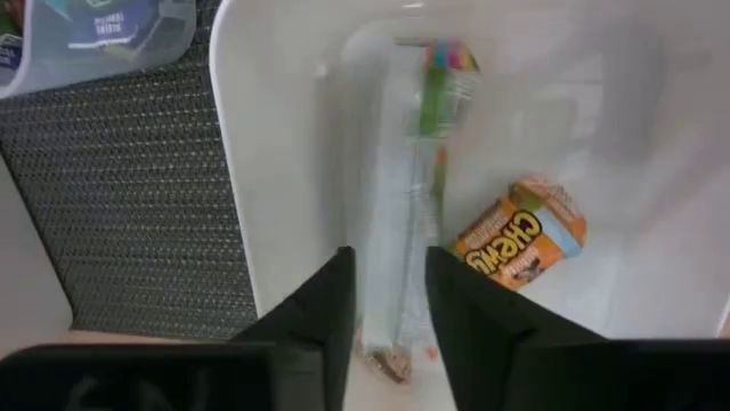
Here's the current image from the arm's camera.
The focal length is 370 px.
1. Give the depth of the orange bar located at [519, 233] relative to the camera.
About 147 mm
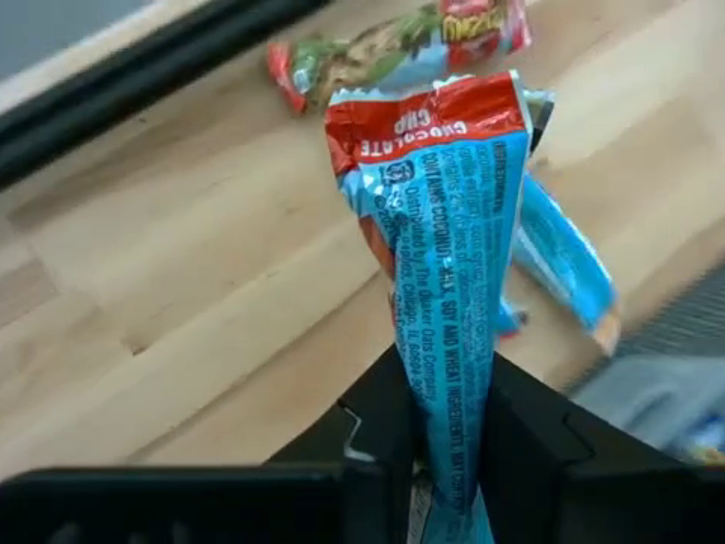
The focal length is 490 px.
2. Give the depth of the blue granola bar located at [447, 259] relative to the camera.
About 73 mm
